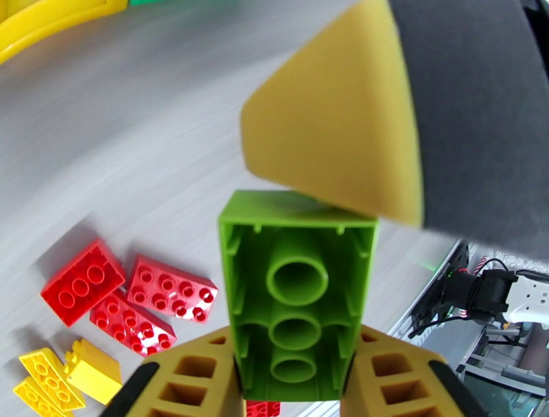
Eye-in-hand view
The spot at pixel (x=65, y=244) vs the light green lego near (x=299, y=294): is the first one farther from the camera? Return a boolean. True
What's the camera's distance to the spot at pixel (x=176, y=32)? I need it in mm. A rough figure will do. It's roughly 176 mm from the lens.
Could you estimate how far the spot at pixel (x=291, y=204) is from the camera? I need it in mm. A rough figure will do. It's 62 mm away.
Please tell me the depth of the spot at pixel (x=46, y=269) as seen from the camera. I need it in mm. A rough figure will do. Maybe 143 mm.
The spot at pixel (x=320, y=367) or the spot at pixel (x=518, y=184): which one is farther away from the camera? The spot at pixel (x=320, y=367) is further away.
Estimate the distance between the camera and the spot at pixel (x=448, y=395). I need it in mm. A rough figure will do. The spot at pixel (x=448, y=395) sits about 44 mm away.
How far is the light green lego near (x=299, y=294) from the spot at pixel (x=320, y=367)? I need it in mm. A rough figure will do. Looks like 33 mm.
